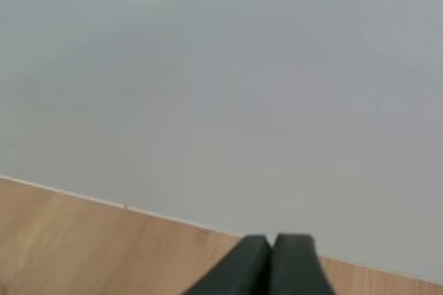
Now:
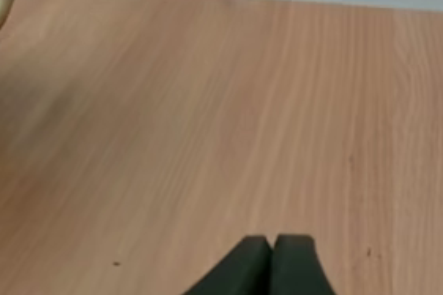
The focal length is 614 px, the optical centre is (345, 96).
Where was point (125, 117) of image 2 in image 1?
out of view
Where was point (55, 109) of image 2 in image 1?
out of view
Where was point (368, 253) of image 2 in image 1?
out of view
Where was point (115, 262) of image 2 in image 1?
out of view
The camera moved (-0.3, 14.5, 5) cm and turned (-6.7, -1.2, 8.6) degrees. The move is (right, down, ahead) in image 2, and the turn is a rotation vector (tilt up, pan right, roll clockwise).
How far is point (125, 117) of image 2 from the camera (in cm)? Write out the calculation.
Same point in image 1: out of view, so can't triangulate
Estimated depth ≈ 35.2 cm
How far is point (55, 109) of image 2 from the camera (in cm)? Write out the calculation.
Same point in image 1: out of view, so can't triangulate
Estimated depth ≈ 35.4 cm
